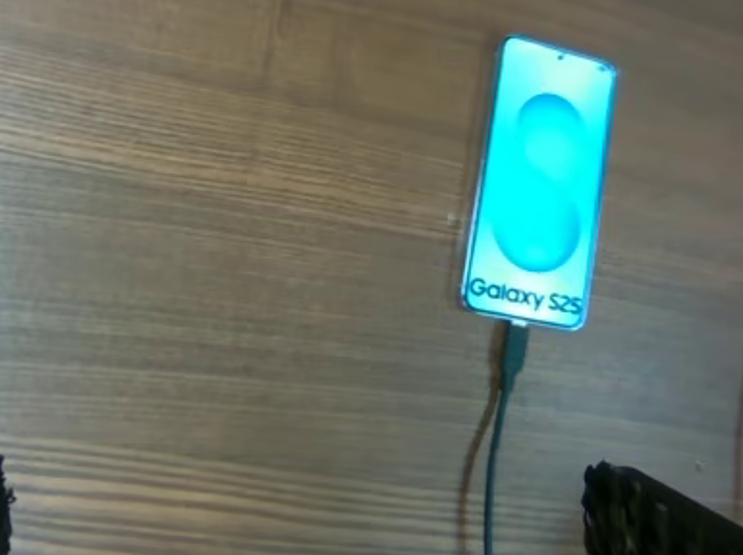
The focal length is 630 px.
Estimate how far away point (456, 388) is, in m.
0.317
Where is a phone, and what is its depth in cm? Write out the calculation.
Position in the image: (533, 236)
Edges: (520, 320), (561, 50)
Span in the image = √((561 − 520)² + (320 − 50)²) = 273 px
Actual span ≈ 14.5 cm
Depth = focal length × actual span / span in the image = 630 × 14.5 / 273 = 33.5 cm
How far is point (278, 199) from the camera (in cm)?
29.9
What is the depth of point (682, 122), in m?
0.358
